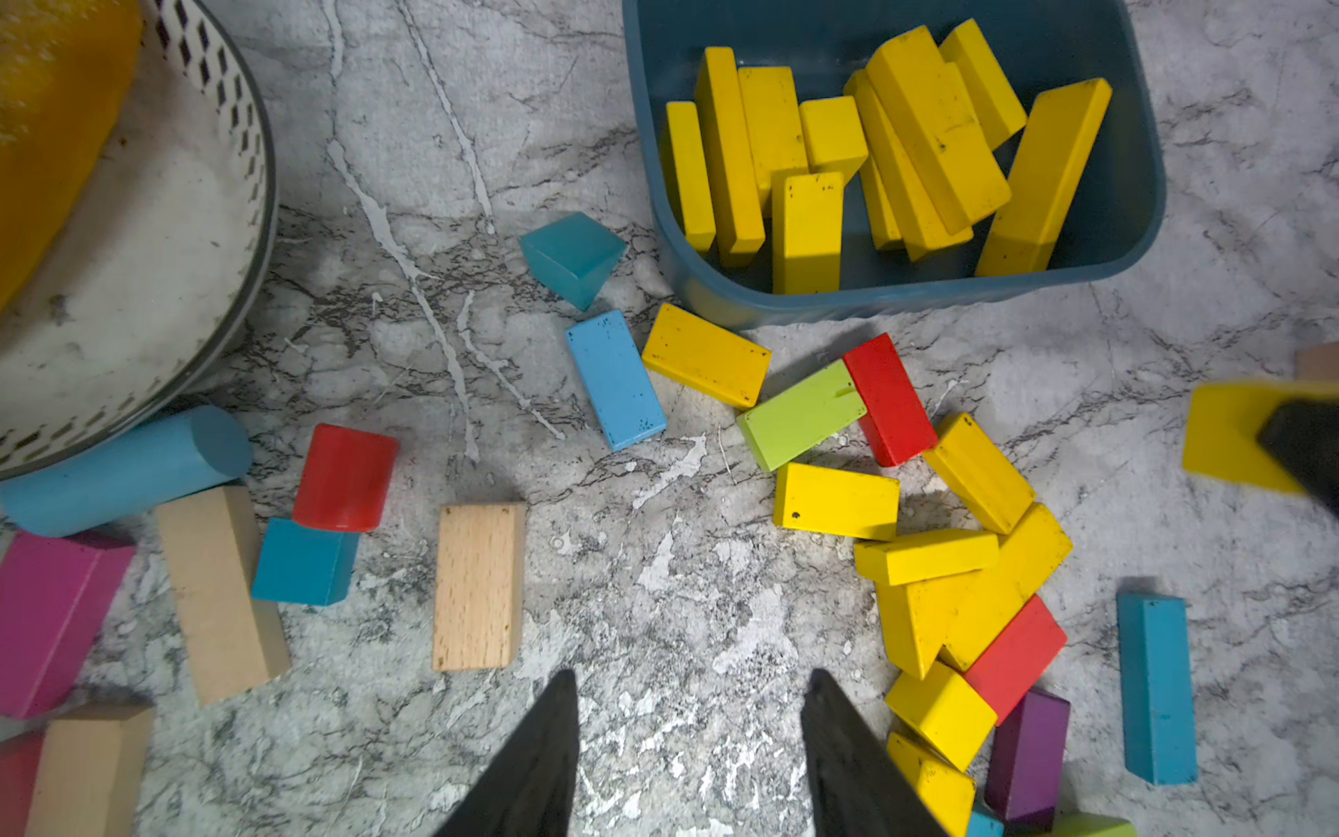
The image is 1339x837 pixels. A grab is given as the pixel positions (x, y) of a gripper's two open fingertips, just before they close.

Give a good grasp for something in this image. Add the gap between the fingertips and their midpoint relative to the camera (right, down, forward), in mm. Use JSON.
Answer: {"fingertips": [[1091, 641], [1190, 605]], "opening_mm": 71, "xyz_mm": [255, 102, 260]}

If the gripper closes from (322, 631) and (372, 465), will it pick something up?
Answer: No

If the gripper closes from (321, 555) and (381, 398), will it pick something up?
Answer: Yes

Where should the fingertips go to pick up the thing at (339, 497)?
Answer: [[298, 467], [425, 489]]

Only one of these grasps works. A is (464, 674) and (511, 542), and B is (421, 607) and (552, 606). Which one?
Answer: B

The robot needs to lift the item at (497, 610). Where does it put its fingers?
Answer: [[427, 574], [550, 571]]

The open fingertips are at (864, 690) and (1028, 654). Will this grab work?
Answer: No

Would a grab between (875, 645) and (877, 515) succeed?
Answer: Yes

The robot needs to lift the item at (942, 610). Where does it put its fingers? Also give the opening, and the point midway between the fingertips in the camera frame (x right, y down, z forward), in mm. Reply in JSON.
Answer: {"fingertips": [[846, 583], [1008, 546]], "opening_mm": 89, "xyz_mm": [119, 62, 226]}

